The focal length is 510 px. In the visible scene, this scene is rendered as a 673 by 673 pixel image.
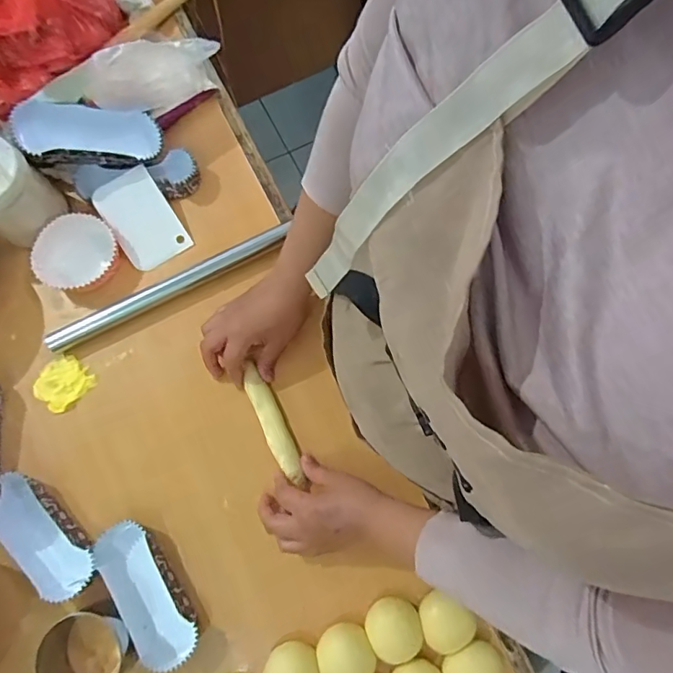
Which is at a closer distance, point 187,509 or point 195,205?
point 187,509

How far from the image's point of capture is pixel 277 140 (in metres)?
1.374

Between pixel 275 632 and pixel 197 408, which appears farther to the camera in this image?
pixel 197 408

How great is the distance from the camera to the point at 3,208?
0.563m

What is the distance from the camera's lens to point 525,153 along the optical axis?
0.641ft

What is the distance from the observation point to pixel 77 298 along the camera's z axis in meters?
0.610

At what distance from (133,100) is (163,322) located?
258 millimetres

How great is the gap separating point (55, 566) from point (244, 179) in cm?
48.6

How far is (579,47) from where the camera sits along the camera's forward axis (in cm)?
16.7

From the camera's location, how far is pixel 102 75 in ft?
1.847

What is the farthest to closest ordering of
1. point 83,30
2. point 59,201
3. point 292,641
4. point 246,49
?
point 246,49 → point 83,30 → point 59,201 → point 292,641

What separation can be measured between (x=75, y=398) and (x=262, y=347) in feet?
0.741

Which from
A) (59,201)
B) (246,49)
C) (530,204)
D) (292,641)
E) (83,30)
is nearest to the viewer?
(530,204)

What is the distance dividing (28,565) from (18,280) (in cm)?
32.6

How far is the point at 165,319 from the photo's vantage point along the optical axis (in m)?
0.606

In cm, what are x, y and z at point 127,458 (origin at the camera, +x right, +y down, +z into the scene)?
(-23.3, 13.6, 57.3)

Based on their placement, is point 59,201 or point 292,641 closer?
point 292,641

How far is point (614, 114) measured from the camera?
0.179 meters

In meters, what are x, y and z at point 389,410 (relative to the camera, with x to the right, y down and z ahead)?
(0.039, 0.055, 0.377)

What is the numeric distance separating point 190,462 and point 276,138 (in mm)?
1035

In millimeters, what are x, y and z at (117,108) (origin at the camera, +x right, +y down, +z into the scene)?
(-249, -260, 591)

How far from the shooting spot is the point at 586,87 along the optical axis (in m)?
0.179

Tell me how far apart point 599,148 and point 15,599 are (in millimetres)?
655
